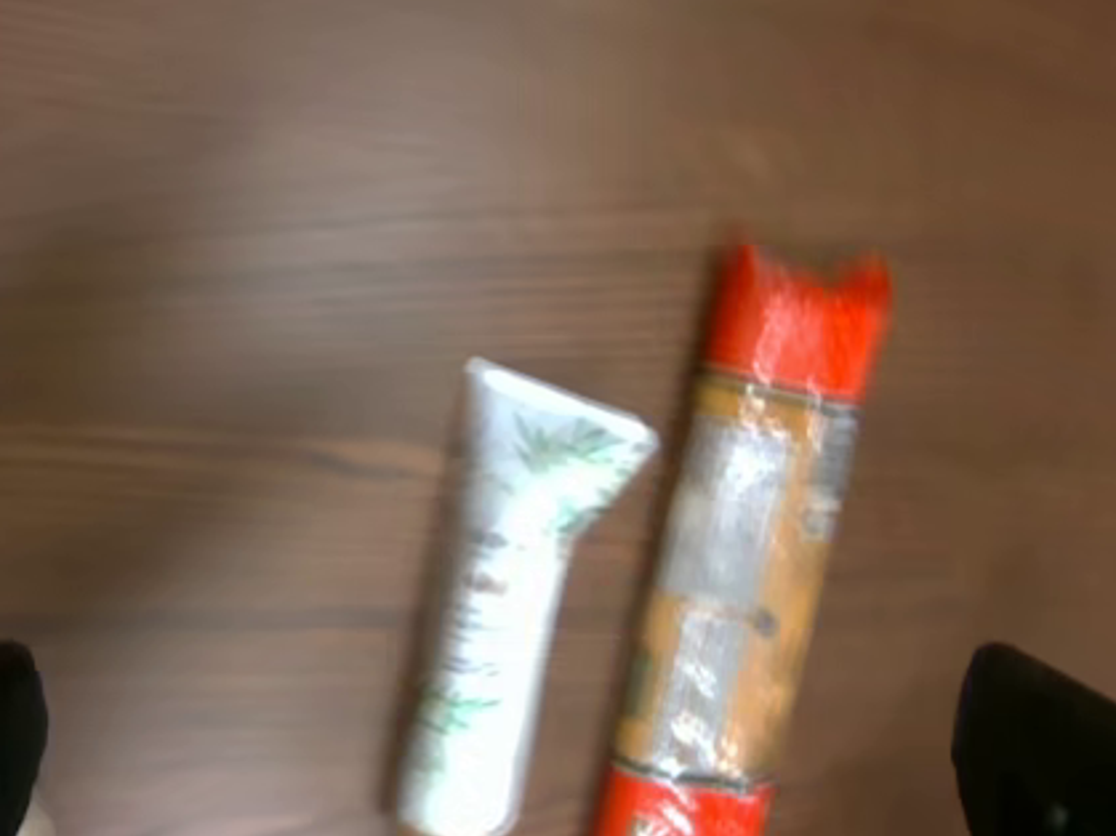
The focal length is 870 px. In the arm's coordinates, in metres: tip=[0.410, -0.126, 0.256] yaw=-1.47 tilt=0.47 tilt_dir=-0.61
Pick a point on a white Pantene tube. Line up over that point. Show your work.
White Pantene tube: pixel (563, 448)
Going straight down, the gripper lands at: (272, 401)
Gap right in the image ≈ 0.113 m
Gap up in the image ≈ -0.018 m
Image right, in the arm's axes = (cos(yaw), sin(yaw)) = (cos(-1.47), sin(-1.47)) = (0.101, -0.995)
Image up, in the arm's axes = (-sin(yaw), cos(yaw)) = (0.995, 0.101)
Move = gap right × image right + gap up × image up = 0.113 × (0.101, -0.995) + (-0.018) × (0.995, 0.101) = (-0.006, -0.114) m
New position = tip + move = (0.410, -0.126) + (-0.006, -0.114) = (0.404, -0.240) m
Distance to move = √((-0.006)² + (-0.114)²) = 0.114 m
Lined up already (within 0.02 m)? 0.114 ≥ 0.02, so no
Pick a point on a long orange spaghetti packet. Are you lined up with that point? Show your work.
Long orange spaghetti packet: pixel (797, 328)
Going straight down, the gripper lands at: (272, 401)
Gap right in the image ≈ 0.220 m
Gap up in the image ≈ 0.031 m
Image right, in the arm's axes = (cos(yaw), sin(yaw)) = (cos(-1.47), sin(-1.47)) = (0.101, -0.995)
Image up, in the arm's axes = (-sin(yaw), cos(yaw)) = (0.995, 0.101)
Move = gap right × image right + gap up × image up = 0.220 × (0.101, -0.995) + 0.031 × (0.995, 0.101) = (0.053, -0.216) m
New position = tip + move = (0.410, -0.126) + (0.053, -0.216) = (0.463, -0.342) m
Distance to move = √(0.053² + (-0.216)²) = 0.222 m
Lined up (within 0.02 m)? 0.222 ≥ 0.02, so no
